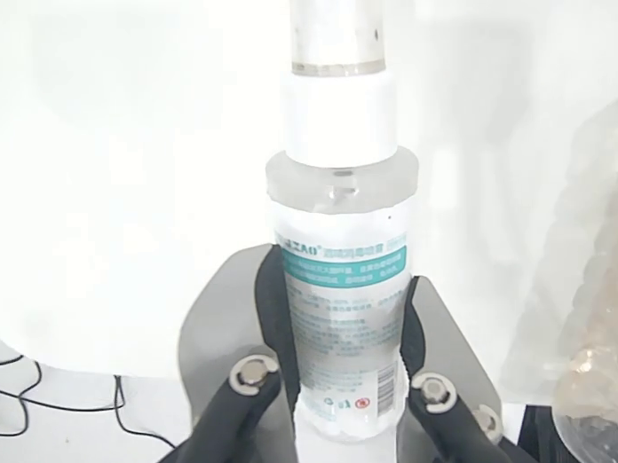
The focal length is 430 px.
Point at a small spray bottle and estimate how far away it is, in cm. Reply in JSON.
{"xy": [343, 184], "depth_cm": 9.9}
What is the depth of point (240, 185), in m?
0.174
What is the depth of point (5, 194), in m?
0.181
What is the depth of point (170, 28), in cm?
14.7
